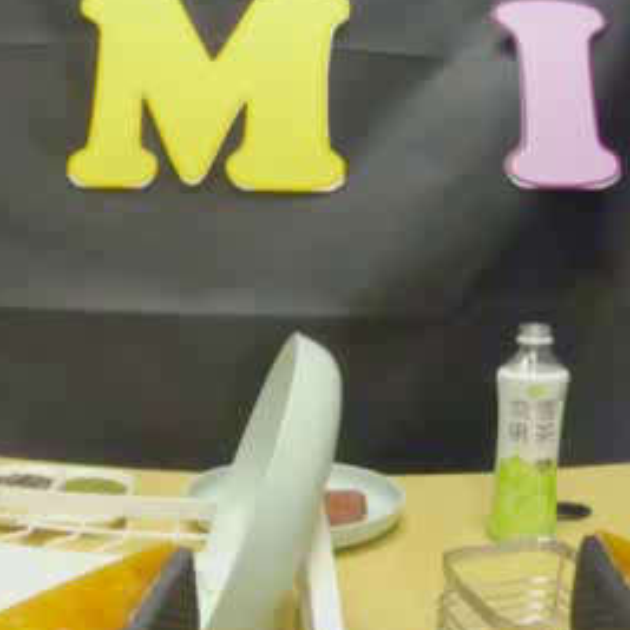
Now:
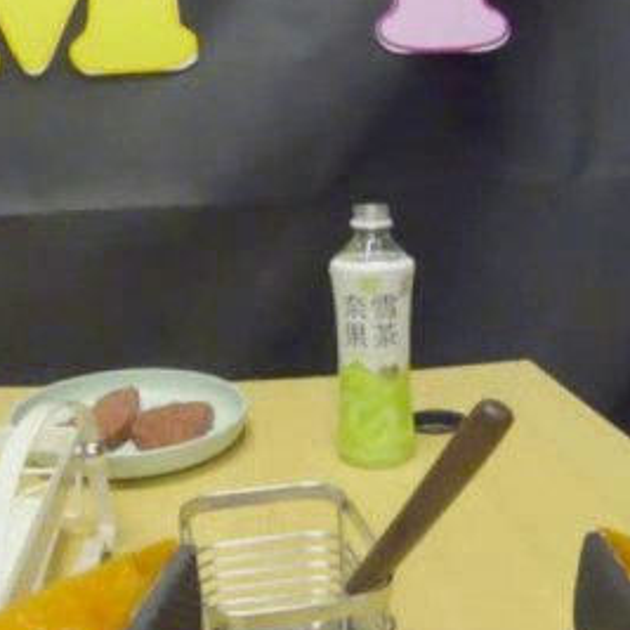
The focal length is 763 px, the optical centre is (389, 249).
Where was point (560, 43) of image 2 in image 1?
out of view
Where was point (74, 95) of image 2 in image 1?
[227, 207]
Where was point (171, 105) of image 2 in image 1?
[318, 223]
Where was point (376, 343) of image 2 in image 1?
[534, 440]
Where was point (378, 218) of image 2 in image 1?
[541, 335]
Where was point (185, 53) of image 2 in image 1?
[333, 176]
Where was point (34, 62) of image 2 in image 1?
[191, 172]
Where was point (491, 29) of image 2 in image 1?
[606, 168]
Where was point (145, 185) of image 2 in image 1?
[293, 293]
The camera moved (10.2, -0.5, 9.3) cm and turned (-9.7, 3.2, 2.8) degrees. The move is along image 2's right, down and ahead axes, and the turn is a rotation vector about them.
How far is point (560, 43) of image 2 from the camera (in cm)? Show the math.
Match in image 1: out of view, so can't triangulate
Estimated depth ≈ 88.8 cm
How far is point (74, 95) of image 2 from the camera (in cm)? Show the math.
Match in image 1: (227, 207)
Lens distortion: too large to triangulate
Estimated depth ≈ 78.0 cm
